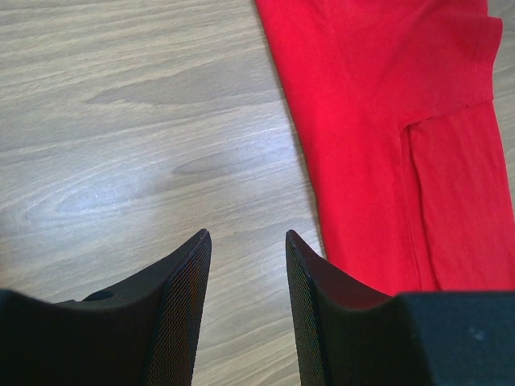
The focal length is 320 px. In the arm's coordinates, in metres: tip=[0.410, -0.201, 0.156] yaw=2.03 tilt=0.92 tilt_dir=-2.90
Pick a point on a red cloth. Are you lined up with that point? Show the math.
Red cloth: pixel (387, 80)
Going straight down, the gripper lands at: (211, 220)
Error right in the image ≈ 0.173 m
Error up in the image ≈ 0.139 m
Image right, in the arm's axes = (cos(yaw), sin(yaw)) = (cos(2.03), sin(2.03)) = (-0.443, 0.896)
Image up, in the arm's axes = (-sin(yaw), cos(yaw)) = (-0.896, -0.443)
Move = error right · image right + error up · image up = 0.173 · (-0.443, 0.896) + 0.139 · (-0.896, -0.443) = (-0.201, 0.093) m
Target = tip + move = (0.410, -0.201) + (-0.201, 0.093) = (0.209, -0.108) m
Distance to move = √((-0.201)² + 0.093²) = 0.221 m
Lined up (within 0.02 m)? 0.221 ≥ 0.02, so no
